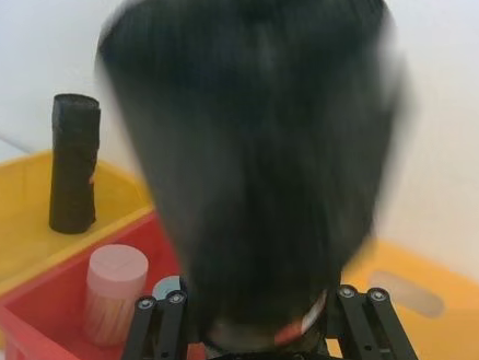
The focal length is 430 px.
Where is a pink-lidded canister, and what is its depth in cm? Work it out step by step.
Location: (116, 276)
Edge pixels: (105, 345), (121, 246)
Apparent size = √((121 − 105)² + (345 − 246)²) = 100 px
Real size ≈ 8.9 cm
Distance = focal length × real size / apparent size = 430 × 8.9 / 100 = 38.3 cm
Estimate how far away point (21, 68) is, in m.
0.643
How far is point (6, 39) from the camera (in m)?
0.637
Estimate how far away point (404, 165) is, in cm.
43.2
